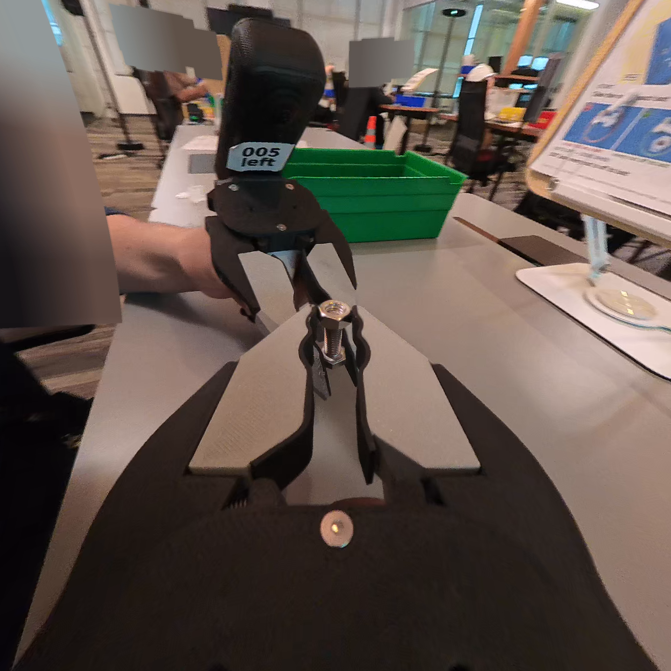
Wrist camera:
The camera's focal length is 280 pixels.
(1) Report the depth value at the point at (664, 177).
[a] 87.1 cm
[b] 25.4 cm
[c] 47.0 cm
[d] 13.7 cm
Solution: [b]
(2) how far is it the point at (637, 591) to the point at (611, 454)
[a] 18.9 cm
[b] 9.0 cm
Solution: [b]
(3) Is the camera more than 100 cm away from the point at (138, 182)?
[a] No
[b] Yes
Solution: [b]
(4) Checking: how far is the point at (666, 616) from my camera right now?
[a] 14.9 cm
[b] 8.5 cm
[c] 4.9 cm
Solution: [a]
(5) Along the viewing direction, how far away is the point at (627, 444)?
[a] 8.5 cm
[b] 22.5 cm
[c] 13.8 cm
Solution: [b]
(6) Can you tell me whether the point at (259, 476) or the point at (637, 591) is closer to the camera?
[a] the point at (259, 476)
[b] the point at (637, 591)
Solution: [a]
